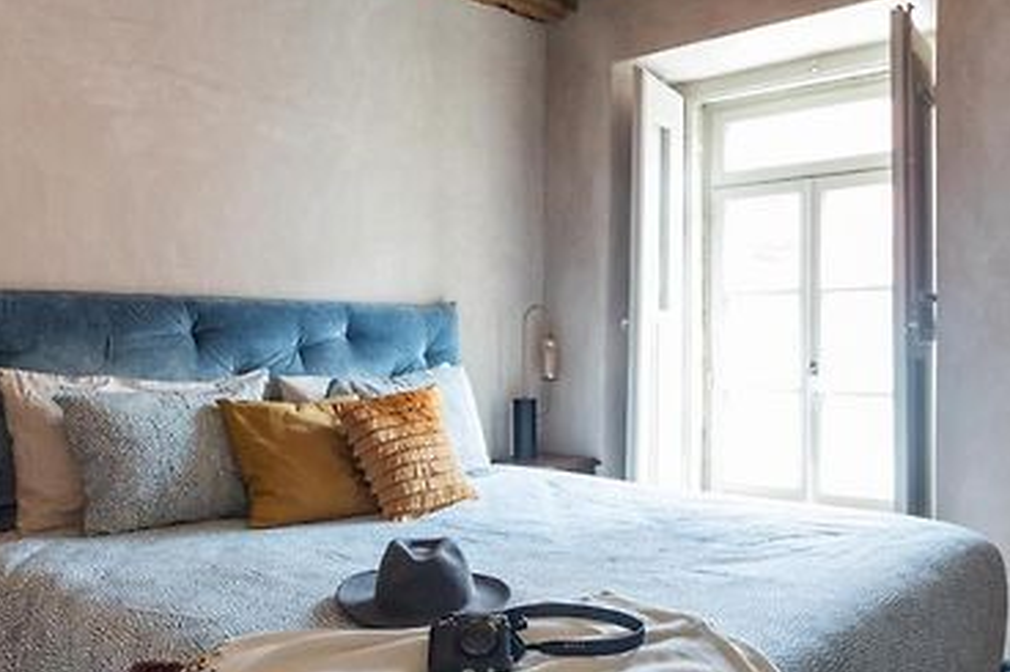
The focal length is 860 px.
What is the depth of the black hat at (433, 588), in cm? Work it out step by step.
Edges: (335, 600), (510, 589)
Physical size ≈ 29.5 cm
Size in pixels = √((510 − 335)² + (600 − 589)²) = 175 px
Distance from the camera = focal length × physical size ÷ size in pixels = 860 × 29.5 ÷ 175 = 145.0 cm
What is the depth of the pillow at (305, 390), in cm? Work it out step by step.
Edges: (272, 388), (329, 388)
Physical size ≈ 17.6 cm
Size in pixels = 329 − 272 = 57 px
Distance from the camera = focal length × physical size ÷ size in pixels = 860 × 17.6 ÷ 57 = 265.5 cm
